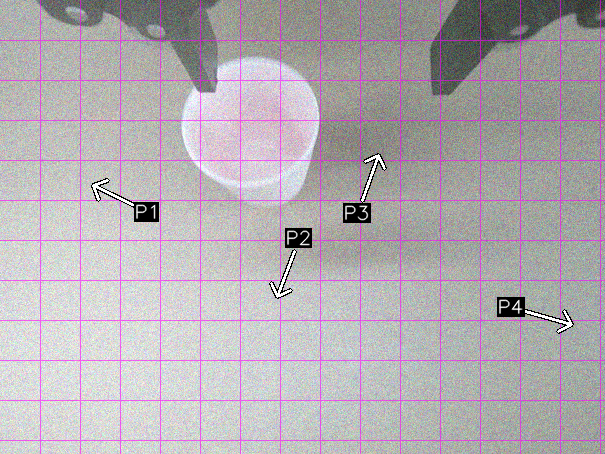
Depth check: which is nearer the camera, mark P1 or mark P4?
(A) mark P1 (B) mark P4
B
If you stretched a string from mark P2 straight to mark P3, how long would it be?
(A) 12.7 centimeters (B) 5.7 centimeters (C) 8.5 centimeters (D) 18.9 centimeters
A
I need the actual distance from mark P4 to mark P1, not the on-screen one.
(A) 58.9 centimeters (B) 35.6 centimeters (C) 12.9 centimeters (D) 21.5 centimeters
B
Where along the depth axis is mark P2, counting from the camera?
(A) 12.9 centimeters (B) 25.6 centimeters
B
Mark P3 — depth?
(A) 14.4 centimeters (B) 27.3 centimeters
B
